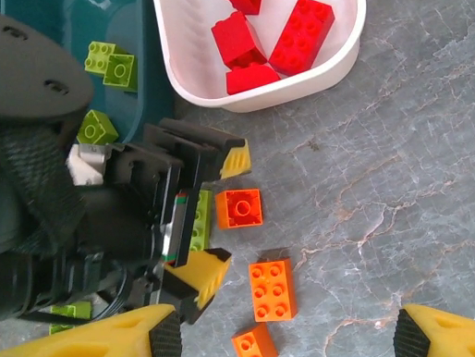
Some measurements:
Suppose a coordinate system puts the red lego at column 311, row 18 at a lower x than the lime-green brick at column 98, row 131. Toward which image side, left or right, does x increase? Return JSON.
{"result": "left"}
Sweeping the lime-green brick at column 98, row 131 farther from the red lego at column 311, row 18: fingers go on which side of the lime-green brick at column 98, row 131, right or left, in the camera view? Return JSON.
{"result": "right"}
